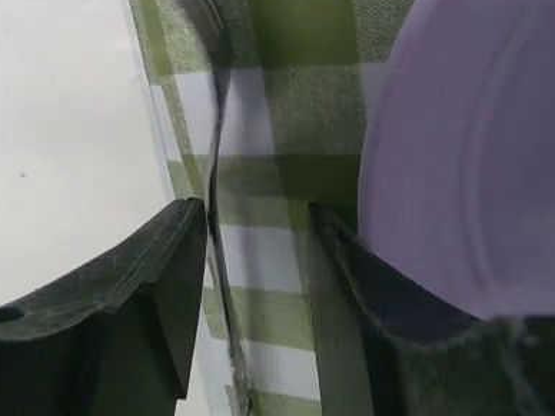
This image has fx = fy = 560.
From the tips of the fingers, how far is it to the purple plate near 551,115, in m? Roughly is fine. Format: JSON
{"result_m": 0.08}

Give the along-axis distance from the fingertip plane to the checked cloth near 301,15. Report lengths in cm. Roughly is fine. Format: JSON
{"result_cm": 2}

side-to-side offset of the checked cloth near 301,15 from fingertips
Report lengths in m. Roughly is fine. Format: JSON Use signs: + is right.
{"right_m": 0.01}

